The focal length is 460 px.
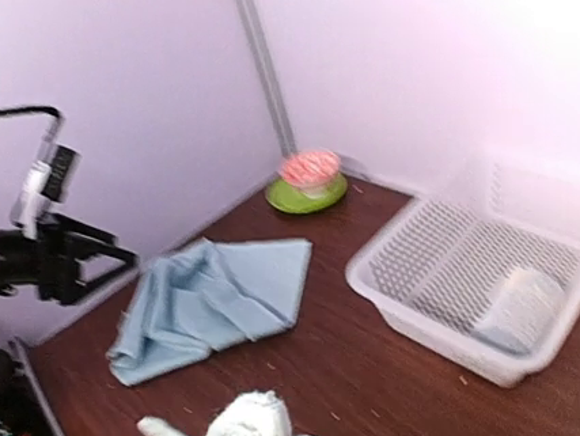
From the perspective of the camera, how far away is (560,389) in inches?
17.81

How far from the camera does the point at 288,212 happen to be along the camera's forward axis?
87.3 centimetres

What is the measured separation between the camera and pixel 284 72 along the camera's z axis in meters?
0.958

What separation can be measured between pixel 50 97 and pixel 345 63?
525 mm

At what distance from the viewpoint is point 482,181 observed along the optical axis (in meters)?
0.698

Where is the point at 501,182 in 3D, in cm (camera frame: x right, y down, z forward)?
(33.9, -5.6, 68.3)

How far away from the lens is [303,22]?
0.829 m

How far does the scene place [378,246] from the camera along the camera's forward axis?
57.7 centimetres

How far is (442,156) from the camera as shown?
2.537ft

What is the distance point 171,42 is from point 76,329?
555 millimetres

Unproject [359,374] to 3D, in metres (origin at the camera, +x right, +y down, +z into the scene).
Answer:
(0.088, 0.195, 0.552)

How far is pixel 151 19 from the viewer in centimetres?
75.9

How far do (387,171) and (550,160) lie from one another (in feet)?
1.133

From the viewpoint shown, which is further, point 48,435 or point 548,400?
point 48,435

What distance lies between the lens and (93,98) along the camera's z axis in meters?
0.730

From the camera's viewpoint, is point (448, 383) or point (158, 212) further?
point (158, 212)

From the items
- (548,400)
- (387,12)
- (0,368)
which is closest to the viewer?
(548,400)

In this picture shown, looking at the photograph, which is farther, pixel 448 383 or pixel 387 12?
pixel 387 12

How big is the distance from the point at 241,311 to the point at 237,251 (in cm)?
18.1

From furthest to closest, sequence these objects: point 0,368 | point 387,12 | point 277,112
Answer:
point 277,112
point 387,12
point 0,368

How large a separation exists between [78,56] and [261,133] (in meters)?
0.454

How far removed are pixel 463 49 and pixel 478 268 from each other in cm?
32.2

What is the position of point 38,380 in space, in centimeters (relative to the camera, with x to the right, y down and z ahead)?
(-41.2, 27.2, 65.0)
